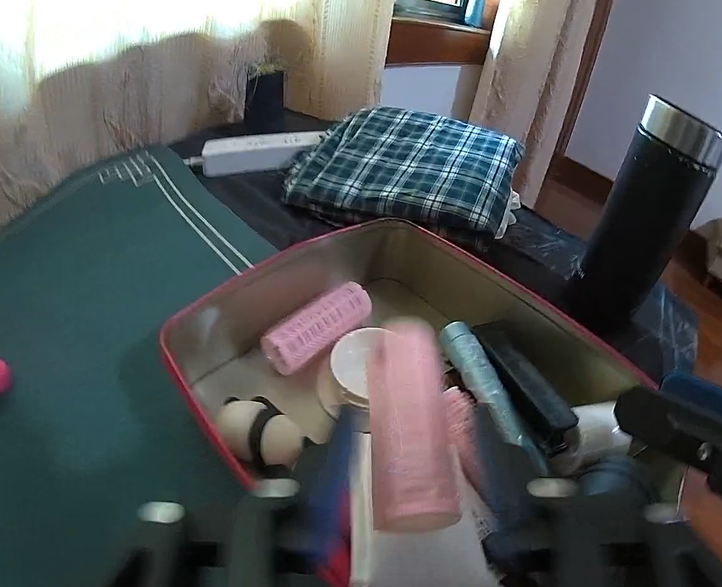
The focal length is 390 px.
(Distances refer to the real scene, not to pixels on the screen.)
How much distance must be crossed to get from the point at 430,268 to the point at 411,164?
12.3 centimetres

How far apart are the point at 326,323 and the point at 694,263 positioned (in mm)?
2684

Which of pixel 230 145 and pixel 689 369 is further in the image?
pixel 230 145

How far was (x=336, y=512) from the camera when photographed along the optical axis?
0.249 feet

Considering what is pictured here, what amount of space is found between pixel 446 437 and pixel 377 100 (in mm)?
584

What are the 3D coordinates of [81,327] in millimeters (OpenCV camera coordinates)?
(-221, 22, 245)

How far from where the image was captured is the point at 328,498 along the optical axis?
0.08 m

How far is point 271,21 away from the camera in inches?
19.39

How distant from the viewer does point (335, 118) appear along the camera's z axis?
1.905 ft

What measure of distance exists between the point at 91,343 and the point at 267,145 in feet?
0.97

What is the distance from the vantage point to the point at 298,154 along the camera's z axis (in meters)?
0.43

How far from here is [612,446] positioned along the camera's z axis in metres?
0.16

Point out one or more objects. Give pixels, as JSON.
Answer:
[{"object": "green mat", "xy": [68, 273]}]

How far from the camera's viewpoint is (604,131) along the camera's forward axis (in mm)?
2011

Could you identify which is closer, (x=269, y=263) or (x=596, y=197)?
(x=269, y=263)

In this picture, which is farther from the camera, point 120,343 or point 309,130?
point 309,130

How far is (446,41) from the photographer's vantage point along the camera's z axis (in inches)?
33.45

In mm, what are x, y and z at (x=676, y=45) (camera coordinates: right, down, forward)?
(1793, -1556, 1359)
